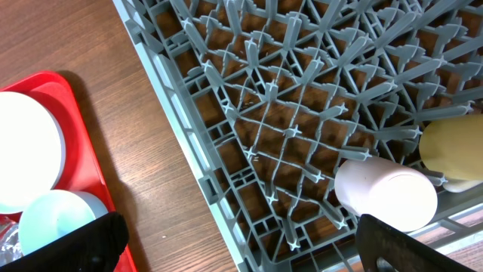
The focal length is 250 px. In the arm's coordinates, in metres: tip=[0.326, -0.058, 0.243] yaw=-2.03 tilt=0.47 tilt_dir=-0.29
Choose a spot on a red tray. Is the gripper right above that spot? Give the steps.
Red tray: at (44, 86)
Going straight down, the gripper lands at: (254, 167)
Gap right in the image ≈ -0.334 m
Gap up in the image ≈ 0.120 m
Image right, in the arm's axes = (cos(yaw), sin(yaw)) = (cos(-2.03), sin(-2.03)) = (-0.443, -0.896)
Image up, in the arm's axes = (-sin(yaw), cos(yaw)) = (0.896, -0.443)
Move = gap right * image right + gap up * image up = -0.334 * (-0.443, -0.896) + 0.120 * (0.896, -0.443) = (0.255, 0.246) m
Target = tip + move = (0.326, -0.058) + (0.255, 0.246) = (0.581, 0.188) m
Distance to move = sqrt(0.255^2 + 0.246^2) = 0.354 m
Lined up (within 0.02 m)? 0.354 >= 0.02, so no
